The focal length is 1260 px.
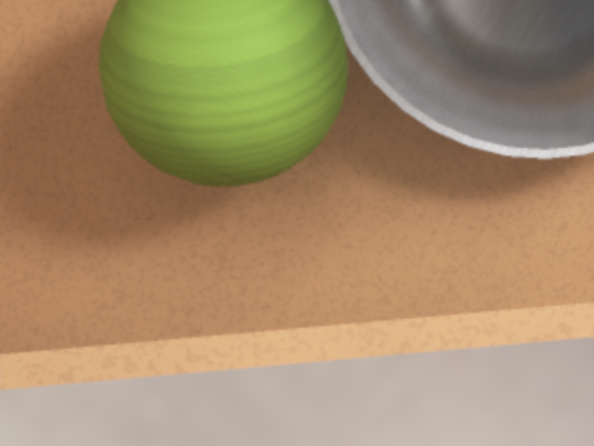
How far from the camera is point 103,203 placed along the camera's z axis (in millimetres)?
464

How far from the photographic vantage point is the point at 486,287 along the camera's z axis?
457 mm

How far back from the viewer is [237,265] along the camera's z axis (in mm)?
460

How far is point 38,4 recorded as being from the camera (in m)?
0.472

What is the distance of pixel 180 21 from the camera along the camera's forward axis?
0.388 metres
